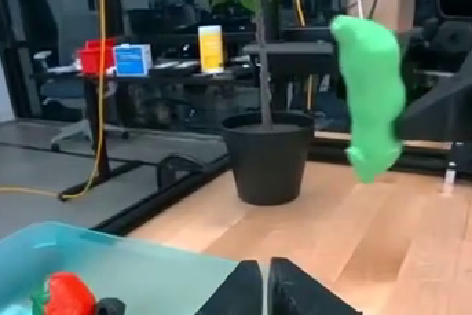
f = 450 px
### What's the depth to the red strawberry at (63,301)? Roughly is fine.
33 centimeters

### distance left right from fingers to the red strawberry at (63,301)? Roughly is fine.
Left: 13 centimeters

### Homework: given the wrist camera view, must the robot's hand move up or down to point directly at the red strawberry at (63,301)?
Down

